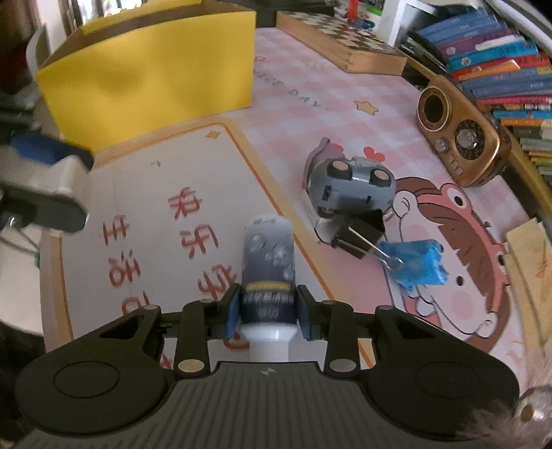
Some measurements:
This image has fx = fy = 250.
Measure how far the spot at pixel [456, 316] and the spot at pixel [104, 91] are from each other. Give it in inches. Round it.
15
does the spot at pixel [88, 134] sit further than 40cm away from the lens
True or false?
false
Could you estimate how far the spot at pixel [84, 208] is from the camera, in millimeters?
97
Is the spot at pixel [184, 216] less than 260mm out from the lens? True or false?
true
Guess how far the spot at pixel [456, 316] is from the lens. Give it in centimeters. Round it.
16
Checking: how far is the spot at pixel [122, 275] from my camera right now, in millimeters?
168
